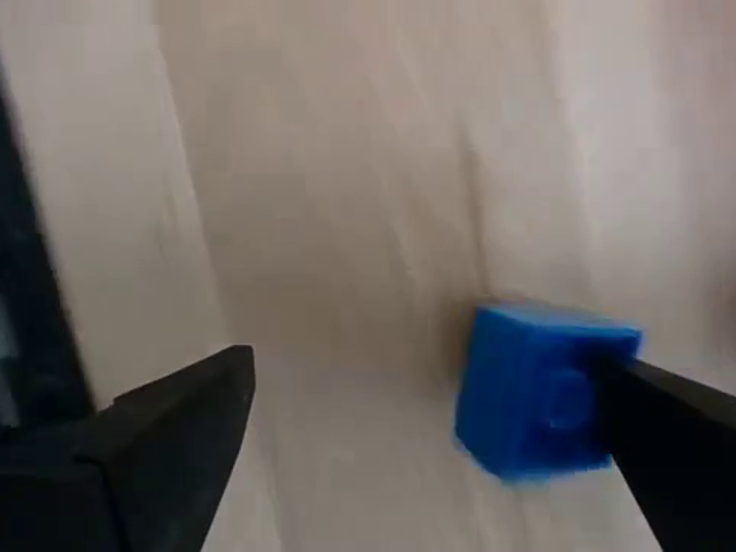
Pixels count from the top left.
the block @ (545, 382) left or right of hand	right
